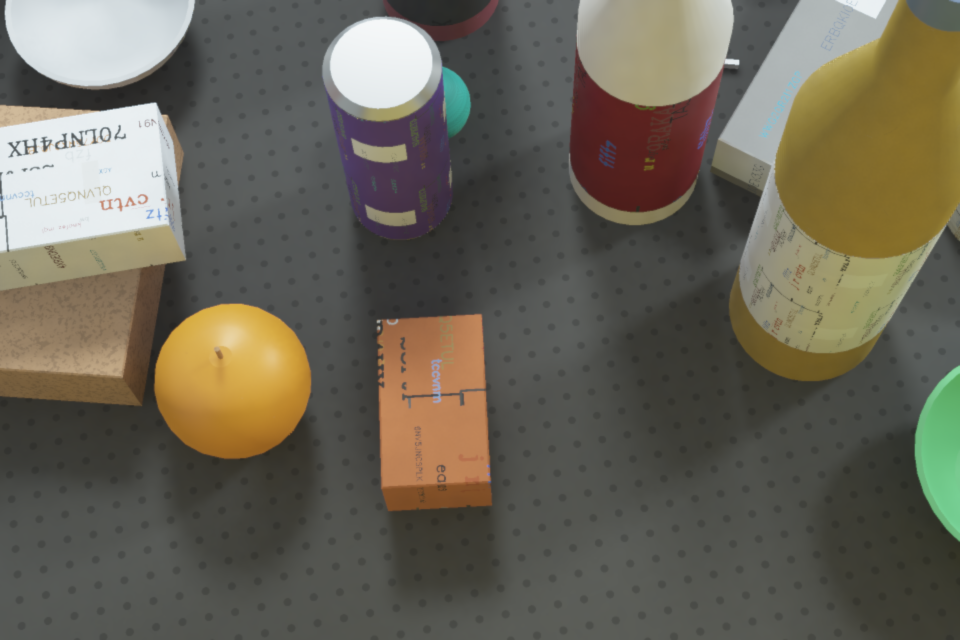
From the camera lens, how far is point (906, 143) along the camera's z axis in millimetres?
575

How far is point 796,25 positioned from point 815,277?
7.67 inches

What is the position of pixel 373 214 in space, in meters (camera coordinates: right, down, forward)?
(-0.053, -0.052, 0.781)

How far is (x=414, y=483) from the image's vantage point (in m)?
0.717

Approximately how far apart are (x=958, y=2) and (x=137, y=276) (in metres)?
0.415

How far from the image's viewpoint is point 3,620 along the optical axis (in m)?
0.740

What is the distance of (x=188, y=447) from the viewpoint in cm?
77.0

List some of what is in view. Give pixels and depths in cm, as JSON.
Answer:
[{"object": "can", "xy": [390, 125], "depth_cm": 69.1}]

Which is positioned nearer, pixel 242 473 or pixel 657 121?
pixel 657 121

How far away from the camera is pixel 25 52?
2.685ft

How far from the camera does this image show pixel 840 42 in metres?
0.802

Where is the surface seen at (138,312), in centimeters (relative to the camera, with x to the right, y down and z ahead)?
(-16.5, -0.4, 76.0)

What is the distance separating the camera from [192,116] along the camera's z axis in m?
0.837

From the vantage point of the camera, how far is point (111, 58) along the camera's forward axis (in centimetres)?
84.7

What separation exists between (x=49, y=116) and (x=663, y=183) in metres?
0.309

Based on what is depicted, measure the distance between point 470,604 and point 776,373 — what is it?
0.620ft

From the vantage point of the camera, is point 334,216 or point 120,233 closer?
point 120,233

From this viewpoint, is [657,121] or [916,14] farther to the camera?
[657,121]
